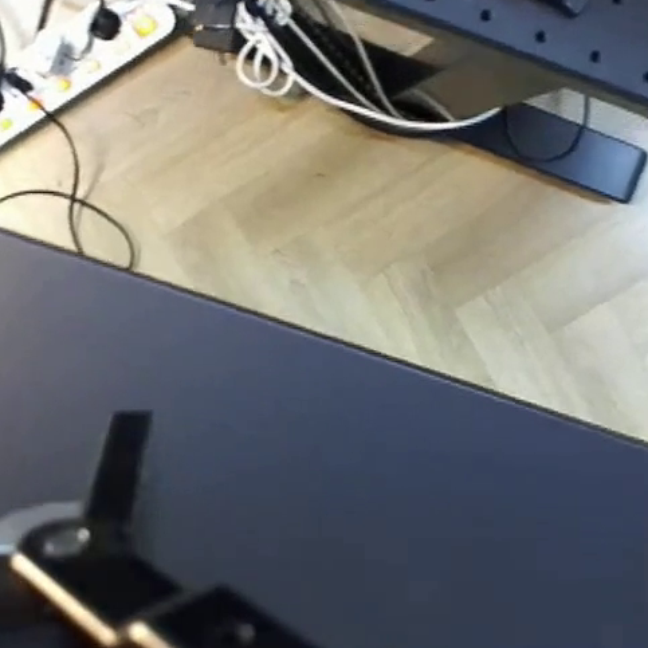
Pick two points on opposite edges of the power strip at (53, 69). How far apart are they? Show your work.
Physical size ≈ 8.5 cm
Endpoints: (34, 41), (74, 101)
Size in the image = √((74 − 34)² + (101 − 41)²) = 72 px
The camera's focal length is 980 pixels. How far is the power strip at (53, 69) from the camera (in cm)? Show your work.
Depth = focal length × physical size / size in the image = 980 × 8.5 / 72 = 115.7 cm
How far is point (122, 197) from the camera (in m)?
1.25
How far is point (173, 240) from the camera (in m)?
1.25
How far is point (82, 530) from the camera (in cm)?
11.8
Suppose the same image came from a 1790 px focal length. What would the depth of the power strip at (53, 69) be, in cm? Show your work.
Depth = focal length × physical size / size in the image = 1790 × 8.5 / 72 = 211.3 cm
